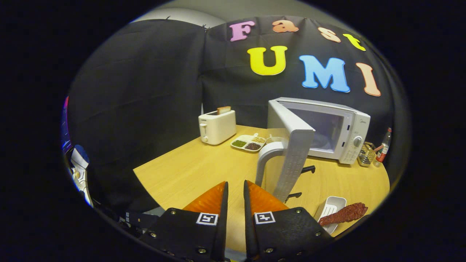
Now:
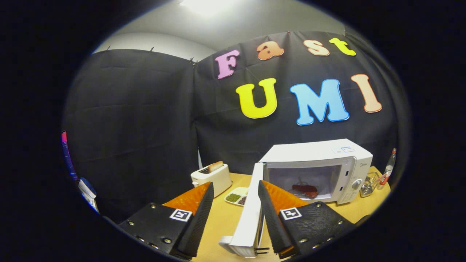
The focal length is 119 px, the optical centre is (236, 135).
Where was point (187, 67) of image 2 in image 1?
[199, 31]
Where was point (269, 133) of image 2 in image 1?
[274, 89]
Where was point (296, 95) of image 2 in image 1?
[304, 63]
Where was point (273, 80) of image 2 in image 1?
[285, 47]
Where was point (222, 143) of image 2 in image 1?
[227, 96]
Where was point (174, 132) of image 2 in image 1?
[181, 83]
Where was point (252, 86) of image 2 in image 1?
[263, 49]
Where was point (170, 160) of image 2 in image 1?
[174, 110]
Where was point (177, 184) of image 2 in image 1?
[178, 136]
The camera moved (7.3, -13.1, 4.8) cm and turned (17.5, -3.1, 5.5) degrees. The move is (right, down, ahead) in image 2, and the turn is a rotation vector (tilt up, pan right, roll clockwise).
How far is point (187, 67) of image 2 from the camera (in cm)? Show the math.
Match in image 1: (199, 31)
Lens distortion: too large to triangulate
Estimated depth ≈ 92.6 cm
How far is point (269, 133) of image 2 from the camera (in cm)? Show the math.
Match in image 1: (274, 89)
Lens distortion: too large to triangulate
Estimated depth ≈ 79.0 cm
